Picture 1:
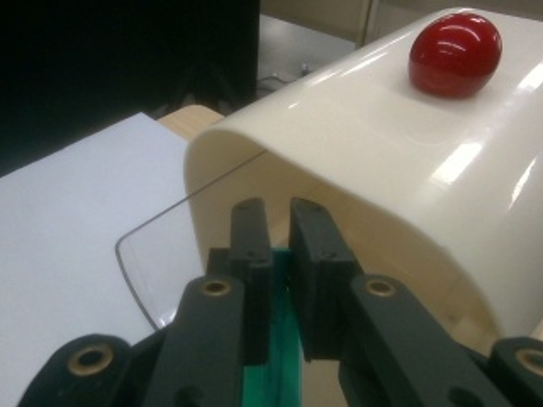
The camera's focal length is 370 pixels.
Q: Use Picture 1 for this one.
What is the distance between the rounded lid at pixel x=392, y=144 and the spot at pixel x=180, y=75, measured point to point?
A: 47.3 in.
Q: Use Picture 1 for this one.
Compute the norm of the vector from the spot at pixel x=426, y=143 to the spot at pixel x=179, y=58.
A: 46.7 in.
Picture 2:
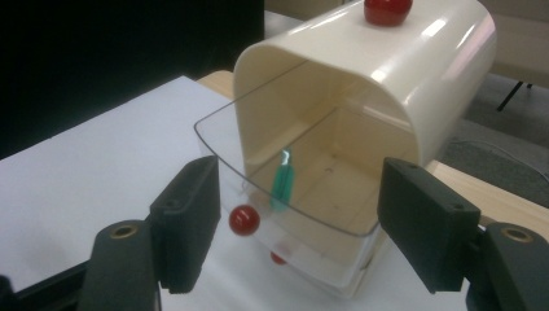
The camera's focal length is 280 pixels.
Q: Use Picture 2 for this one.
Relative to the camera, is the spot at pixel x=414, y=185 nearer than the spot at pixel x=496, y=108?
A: Yes.
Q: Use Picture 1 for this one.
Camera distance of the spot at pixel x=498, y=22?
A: 6.8 in.
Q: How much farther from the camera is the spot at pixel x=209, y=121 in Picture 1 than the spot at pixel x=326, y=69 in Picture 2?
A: 10.3 in.
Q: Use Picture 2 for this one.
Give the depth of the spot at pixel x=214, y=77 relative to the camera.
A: 23.0 in.
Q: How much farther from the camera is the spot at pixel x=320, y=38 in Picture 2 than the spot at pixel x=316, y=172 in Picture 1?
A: 2.1 in.
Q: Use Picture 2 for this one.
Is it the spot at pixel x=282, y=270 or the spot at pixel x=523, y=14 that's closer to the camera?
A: The spot at pixel x=282, y=270.
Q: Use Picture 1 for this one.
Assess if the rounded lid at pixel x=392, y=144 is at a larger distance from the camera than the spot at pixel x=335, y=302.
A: Yes.
